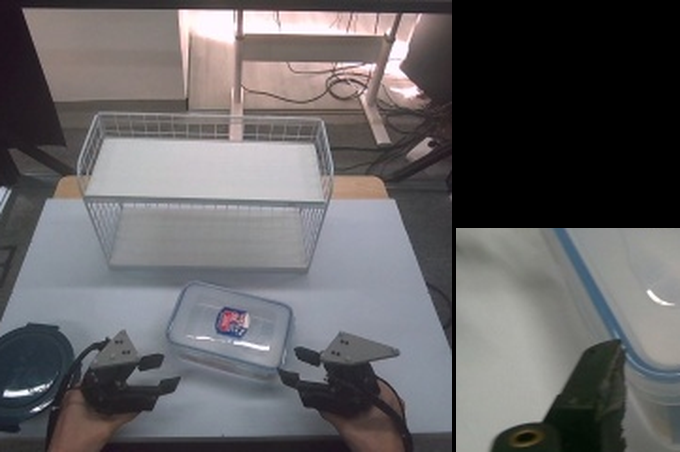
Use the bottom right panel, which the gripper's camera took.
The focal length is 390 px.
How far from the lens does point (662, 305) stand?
0.135 metres

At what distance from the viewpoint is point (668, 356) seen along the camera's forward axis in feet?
0.402

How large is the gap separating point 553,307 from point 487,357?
0.158ft

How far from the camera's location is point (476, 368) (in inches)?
9.26

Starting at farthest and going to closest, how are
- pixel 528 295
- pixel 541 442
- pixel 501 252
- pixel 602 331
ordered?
pixel 501 252 > pixel 528 295 > pixel 602 331 > pixel 541 442

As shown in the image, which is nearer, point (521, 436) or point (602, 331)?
point (521, 436)

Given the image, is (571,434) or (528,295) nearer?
(571,434)

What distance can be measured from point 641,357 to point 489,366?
0.127 m

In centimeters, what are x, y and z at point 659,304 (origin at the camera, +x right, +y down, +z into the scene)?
(3.2, -1.3, 13.6)

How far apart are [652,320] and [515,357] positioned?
116mm

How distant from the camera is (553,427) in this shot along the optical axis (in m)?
0.075

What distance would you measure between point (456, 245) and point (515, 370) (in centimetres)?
13.4

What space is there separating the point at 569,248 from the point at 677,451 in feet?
0.329

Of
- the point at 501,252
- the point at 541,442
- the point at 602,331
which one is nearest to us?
the point at 541,442

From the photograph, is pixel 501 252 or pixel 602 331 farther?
pixel 501 252

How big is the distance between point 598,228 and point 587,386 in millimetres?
106

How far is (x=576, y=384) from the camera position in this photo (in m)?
0.083

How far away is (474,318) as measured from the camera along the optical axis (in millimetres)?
262

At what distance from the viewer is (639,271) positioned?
14.8 cm

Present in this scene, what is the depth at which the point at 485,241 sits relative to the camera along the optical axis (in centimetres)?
31.0

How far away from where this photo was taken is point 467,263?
0.299 m

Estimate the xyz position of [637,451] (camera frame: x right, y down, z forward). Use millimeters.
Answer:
(32, 51, 176)

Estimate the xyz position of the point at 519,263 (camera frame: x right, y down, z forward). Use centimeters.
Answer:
(-3.1, -5.3, 28.5)
